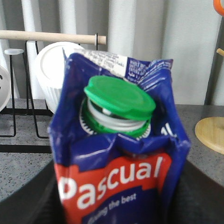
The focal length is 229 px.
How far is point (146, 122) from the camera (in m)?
0.086
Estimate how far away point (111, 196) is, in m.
0.079
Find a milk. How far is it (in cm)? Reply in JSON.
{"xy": [117, 159], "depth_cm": 7.5}
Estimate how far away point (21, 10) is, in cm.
48.7
